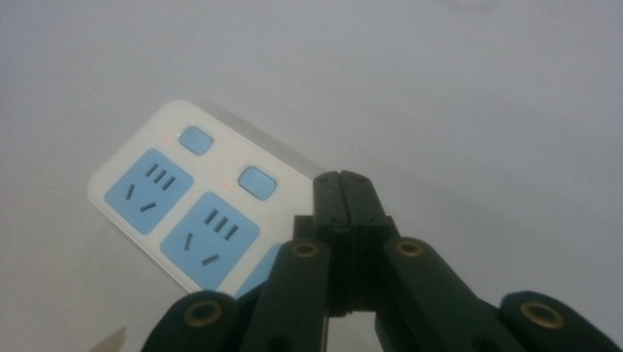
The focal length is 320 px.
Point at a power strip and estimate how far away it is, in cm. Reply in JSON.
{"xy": [200, 194], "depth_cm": 15.1}
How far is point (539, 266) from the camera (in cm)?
15.3
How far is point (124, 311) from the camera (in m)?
0.162
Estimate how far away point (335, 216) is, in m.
0.084
